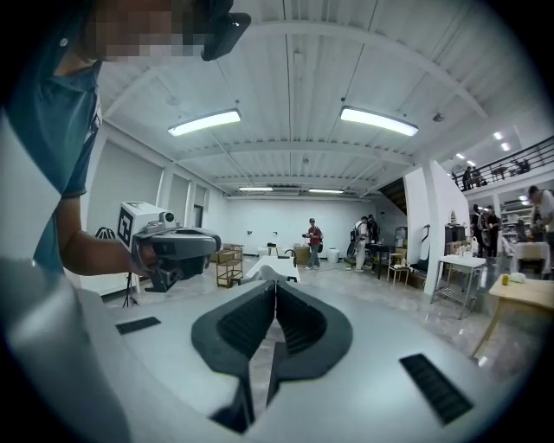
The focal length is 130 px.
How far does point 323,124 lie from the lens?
1761 mm

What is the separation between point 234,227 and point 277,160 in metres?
3.198

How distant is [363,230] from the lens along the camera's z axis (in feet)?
10.620

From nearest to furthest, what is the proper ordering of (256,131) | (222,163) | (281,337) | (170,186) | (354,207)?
(281,337), (256,131), (170,186), (222,163), (354,207)

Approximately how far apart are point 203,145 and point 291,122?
1.889 meters

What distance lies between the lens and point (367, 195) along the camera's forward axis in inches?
175.40

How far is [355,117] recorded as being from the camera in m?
1.190

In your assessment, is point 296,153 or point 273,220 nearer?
point 296,153

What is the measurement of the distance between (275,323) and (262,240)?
3.612 meters

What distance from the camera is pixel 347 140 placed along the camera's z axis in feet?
6.832

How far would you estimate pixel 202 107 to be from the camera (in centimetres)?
137.0

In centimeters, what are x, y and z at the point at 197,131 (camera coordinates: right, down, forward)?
(-148.7, -158.0, 188.1)

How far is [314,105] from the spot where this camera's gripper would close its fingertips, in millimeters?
2122

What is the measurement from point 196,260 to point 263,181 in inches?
165.27

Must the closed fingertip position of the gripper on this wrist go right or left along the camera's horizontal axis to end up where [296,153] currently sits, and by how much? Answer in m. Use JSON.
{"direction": "right", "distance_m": 0.402}

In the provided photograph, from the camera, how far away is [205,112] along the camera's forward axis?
1.465 m

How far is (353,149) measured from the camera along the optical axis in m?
2.172

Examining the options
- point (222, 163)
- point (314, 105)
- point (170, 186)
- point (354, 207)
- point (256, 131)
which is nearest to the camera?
point (314, 105)

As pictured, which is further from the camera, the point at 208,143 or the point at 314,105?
the point at 208,143

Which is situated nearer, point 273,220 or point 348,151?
point 348,151

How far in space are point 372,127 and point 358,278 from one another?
347.2cm

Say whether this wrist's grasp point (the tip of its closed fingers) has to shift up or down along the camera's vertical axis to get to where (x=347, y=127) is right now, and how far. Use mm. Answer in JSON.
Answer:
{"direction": "up", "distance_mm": 1561}

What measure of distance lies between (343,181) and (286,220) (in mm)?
2413

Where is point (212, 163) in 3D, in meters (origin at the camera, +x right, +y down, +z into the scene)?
(-1.806, -1.496, 3.139)

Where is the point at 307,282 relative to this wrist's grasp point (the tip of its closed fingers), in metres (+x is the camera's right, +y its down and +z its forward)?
(0.701, 1.505, 2.784)

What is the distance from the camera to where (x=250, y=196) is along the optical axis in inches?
189.79

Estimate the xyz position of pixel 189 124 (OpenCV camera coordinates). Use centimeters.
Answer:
(-121.3, -127.1, 130.7)
